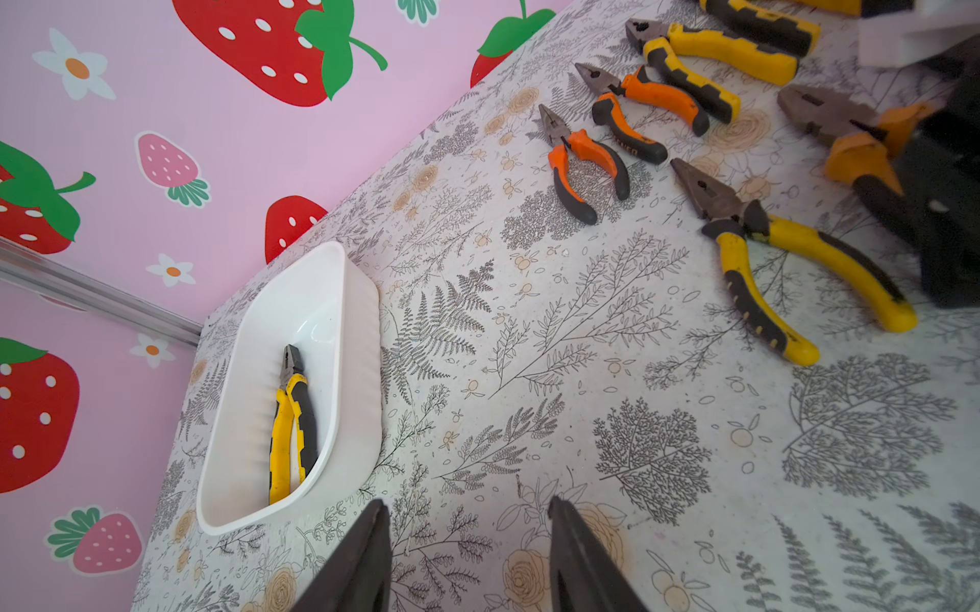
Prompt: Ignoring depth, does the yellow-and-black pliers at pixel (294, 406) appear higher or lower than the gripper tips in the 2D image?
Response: higher

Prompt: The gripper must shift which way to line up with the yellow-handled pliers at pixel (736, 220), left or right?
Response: right

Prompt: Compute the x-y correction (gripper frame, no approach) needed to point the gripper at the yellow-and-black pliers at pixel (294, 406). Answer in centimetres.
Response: left: 18.1, then down: 13.8

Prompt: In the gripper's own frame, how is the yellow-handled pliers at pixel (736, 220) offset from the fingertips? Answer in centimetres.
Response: right: 16.0, then up: 4.3, then forward: 15.2

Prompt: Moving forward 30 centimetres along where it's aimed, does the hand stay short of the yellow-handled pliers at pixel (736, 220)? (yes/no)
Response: no

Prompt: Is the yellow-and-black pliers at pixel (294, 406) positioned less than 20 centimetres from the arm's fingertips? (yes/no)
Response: no

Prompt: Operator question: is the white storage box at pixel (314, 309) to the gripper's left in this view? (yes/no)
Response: yes

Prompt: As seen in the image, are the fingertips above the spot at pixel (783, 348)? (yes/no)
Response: no

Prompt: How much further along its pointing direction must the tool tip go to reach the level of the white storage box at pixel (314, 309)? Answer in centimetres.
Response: 30.9

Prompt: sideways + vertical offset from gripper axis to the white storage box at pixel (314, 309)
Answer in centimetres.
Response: left: 19.6, then down: 9.0

